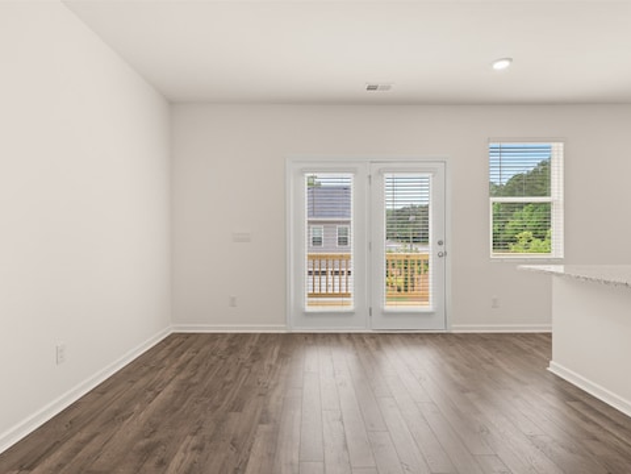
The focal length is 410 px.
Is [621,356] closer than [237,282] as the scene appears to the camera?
Yes

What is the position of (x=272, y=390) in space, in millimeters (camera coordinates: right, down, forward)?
(-323, 1158, 3131)

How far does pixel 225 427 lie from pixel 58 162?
6.72ft

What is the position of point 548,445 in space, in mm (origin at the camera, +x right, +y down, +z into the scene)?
(1301, 1162, 2319)

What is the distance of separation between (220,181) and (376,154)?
6.23ft

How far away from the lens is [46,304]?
2639 millimetres

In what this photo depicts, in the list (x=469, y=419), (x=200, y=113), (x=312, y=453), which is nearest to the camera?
(x=312, y=453)

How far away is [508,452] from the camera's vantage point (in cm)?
225

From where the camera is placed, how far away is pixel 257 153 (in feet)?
16.2

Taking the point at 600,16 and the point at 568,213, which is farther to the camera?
the point at 568,213

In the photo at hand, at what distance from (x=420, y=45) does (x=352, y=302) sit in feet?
9.37

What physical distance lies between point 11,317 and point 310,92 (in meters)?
3.44

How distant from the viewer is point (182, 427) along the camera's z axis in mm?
2530

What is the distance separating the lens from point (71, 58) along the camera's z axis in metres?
2.91

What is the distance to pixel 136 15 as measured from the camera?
116 inches

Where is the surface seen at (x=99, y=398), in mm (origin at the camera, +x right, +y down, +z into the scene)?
(-1563, 1163, 2984)

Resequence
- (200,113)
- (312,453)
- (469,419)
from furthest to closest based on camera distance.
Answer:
(200,113) > (469,419) > (312,453)

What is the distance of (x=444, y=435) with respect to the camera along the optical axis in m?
2.44

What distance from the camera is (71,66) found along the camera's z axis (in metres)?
2.91

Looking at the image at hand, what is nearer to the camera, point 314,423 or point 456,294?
point 314,423

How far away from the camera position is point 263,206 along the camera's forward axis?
4953mm

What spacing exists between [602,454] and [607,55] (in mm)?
3279

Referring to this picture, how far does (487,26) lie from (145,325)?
4073 mm
